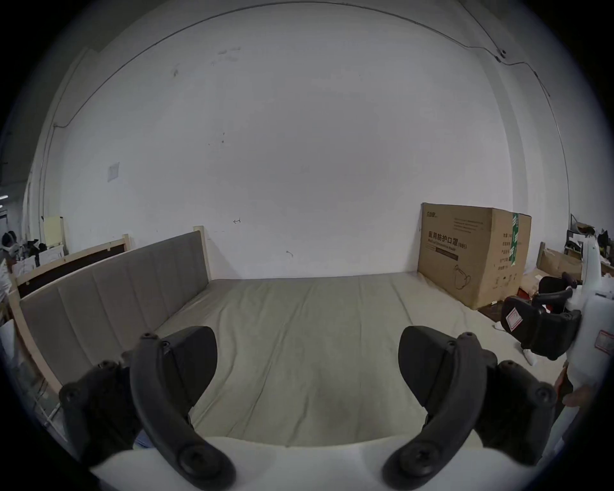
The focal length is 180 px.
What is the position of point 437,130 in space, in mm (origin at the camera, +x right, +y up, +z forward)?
(961, 854, 930)

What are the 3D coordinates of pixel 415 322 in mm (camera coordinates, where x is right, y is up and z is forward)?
(440, -310, 617)

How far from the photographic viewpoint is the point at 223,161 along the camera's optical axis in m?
1.015

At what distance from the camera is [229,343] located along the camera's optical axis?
0.561 meters

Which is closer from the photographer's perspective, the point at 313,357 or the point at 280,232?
the point at 313,357

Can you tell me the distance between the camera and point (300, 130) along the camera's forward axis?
0.978 metres

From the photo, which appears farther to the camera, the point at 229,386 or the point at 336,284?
the point at 336,284

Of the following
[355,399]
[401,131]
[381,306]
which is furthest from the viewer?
[401,131]

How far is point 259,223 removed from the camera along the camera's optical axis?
1110 millimetres

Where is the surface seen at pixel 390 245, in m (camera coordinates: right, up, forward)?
(0.562, 0.007, 1.149)

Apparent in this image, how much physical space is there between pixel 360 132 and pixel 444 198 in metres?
0.759

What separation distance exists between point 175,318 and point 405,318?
1039 millimetres

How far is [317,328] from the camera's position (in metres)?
0.656

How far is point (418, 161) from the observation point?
3.309 ft

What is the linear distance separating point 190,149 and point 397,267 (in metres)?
1.690

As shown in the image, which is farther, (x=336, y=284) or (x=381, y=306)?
(x=336, y=284)

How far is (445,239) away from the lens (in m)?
0.870

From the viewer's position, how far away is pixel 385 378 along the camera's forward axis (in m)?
0.391

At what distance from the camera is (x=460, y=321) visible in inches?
21.78

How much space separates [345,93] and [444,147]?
80.7 centimetres

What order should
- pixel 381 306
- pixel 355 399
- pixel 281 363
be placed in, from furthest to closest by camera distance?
pixel 381 306 > pixel 281 363 > pixel 355 399

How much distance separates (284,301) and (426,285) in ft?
2.733

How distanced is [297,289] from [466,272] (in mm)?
927
